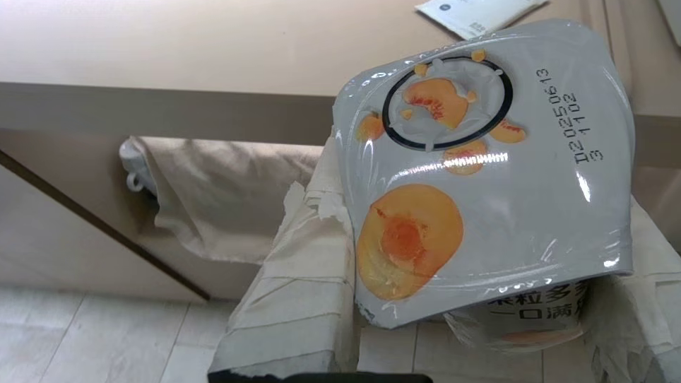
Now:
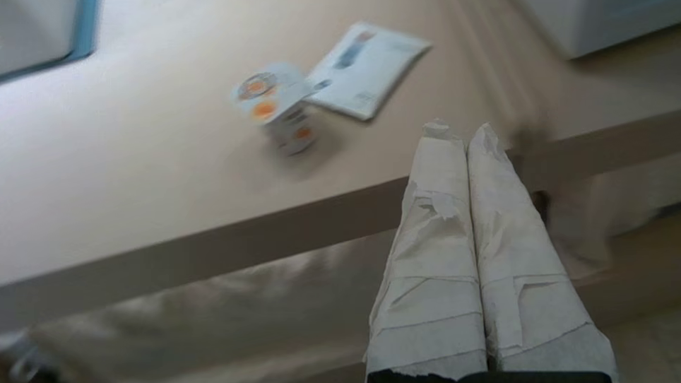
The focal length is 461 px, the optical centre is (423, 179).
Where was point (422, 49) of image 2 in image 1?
[541, 2]
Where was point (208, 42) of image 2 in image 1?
out of view
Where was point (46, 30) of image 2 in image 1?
out of view
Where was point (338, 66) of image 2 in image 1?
out of view
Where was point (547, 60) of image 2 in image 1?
[656, 42]
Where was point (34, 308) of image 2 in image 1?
[168, 119]
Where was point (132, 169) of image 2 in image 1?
[269, 32]
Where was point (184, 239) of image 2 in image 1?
[294, 97]
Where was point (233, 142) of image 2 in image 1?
[354, 34]
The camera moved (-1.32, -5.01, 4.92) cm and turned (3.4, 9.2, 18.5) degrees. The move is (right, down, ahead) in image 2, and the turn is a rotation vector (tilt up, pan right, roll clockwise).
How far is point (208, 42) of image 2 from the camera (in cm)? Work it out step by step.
In image 1: out of view, so can't triangulate
Depth ≈ 54.4 cm
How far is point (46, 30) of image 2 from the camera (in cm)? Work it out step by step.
In image 1: out of view, so can't triangulate
Depth ≈ 52.6 cm
